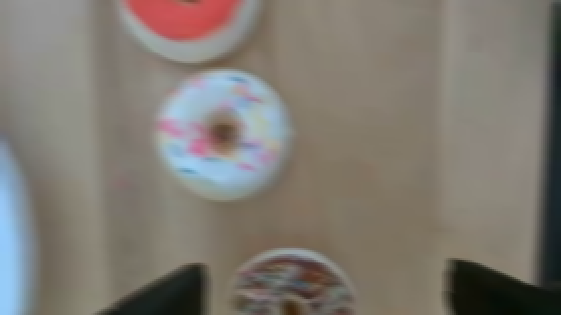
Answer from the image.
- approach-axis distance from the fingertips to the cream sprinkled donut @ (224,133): 45mm
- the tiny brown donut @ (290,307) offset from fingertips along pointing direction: 26mm
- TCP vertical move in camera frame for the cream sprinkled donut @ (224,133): Up
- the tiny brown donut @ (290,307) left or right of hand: Left
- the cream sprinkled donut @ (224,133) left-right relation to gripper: Left
